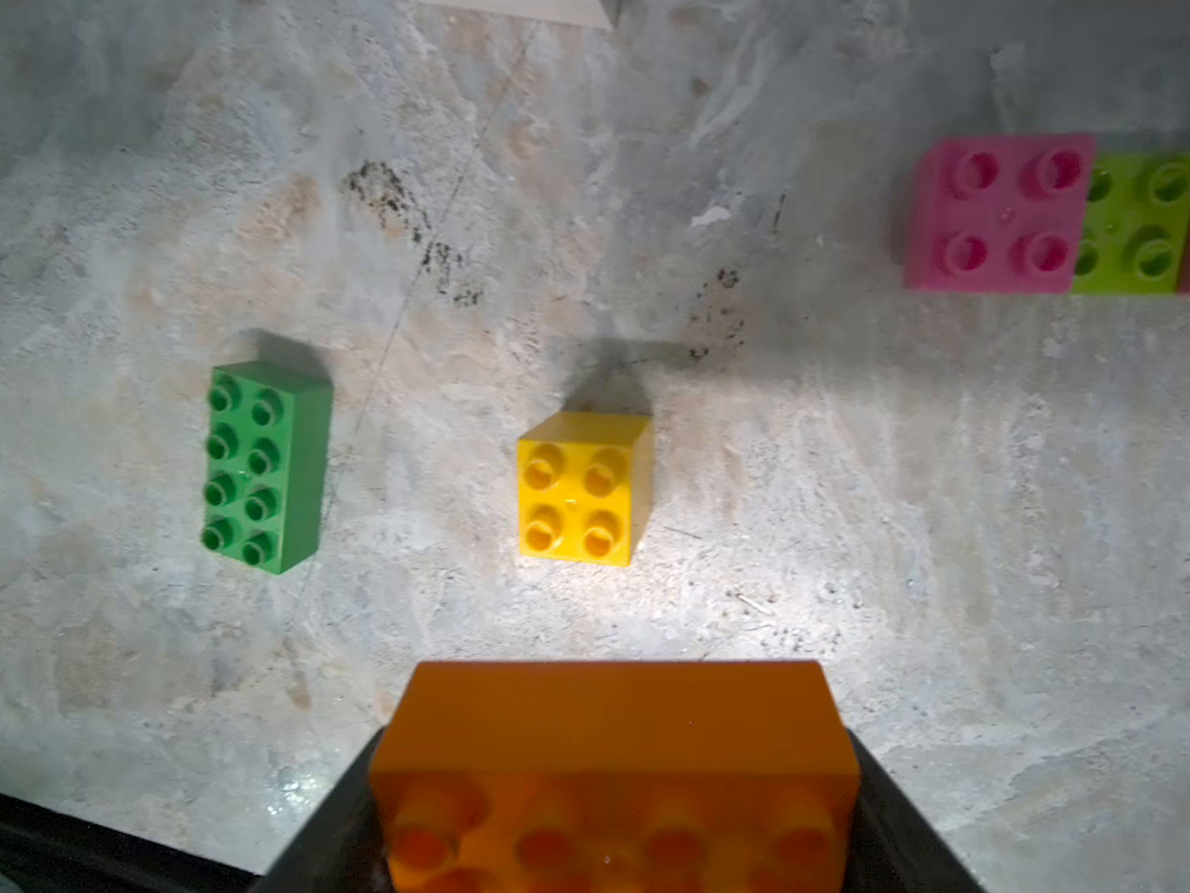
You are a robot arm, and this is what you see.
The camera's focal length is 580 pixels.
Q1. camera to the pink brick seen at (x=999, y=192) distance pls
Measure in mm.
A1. I'd say 133 mm.

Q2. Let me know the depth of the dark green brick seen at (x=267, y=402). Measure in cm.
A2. The camera is 18.6 cm from the dark green brick seen at (x=267, y=402).

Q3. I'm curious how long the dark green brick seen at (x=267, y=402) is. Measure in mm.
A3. I'd put the dark green brick seen at (x=267, y=402) at 66 mm.

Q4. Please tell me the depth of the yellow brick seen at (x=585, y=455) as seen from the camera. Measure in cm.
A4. About 15.3 cm from the camera.

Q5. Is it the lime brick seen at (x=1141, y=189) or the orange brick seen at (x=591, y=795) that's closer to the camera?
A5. The orange brick.

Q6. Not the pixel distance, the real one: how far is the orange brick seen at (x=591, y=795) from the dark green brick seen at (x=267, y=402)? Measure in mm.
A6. I get 167 mm.

